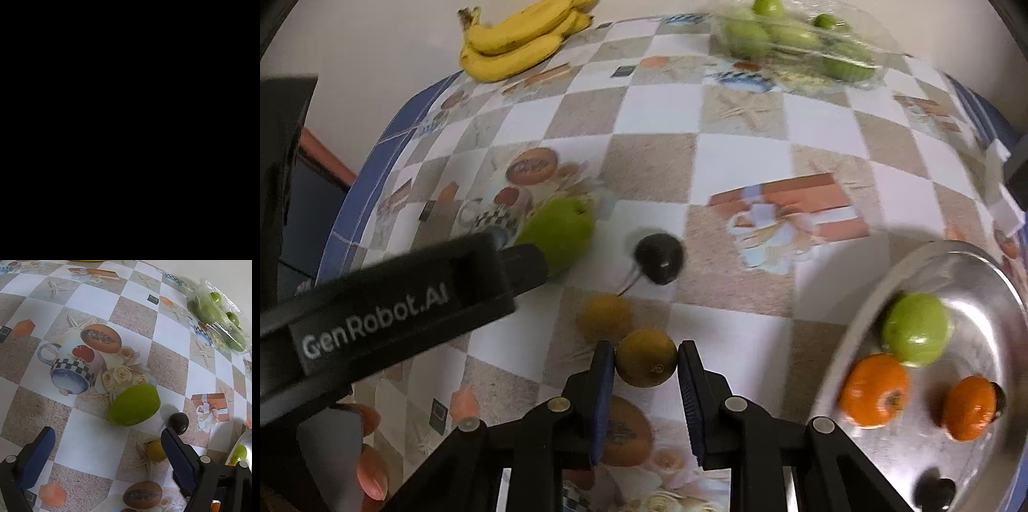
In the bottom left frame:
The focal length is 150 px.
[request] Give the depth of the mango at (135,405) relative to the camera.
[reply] about 0.134 meters
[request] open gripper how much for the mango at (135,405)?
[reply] about 0.035 meters
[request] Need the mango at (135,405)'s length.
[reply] about 0.053 meters
